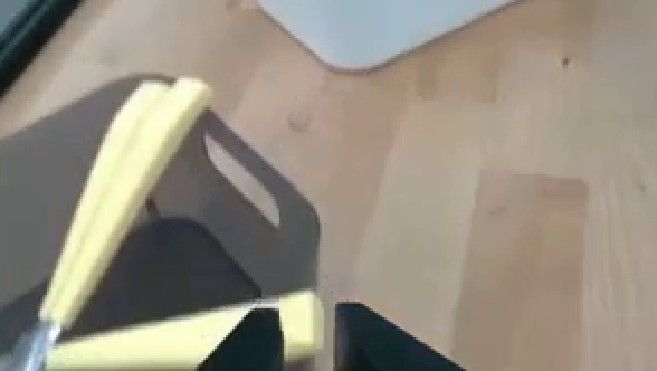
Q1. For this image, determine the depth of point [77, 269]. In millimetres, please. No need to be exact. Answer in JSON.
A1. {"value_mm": 266}

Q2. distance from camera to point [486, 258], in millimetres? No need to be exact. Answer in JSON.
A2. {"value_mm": 330}

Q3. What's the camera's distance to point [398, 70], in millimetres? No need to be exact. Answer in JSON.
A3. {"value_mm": 430}

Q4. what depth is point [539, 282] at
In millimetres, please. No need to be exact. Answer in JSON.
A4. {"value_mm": 318}

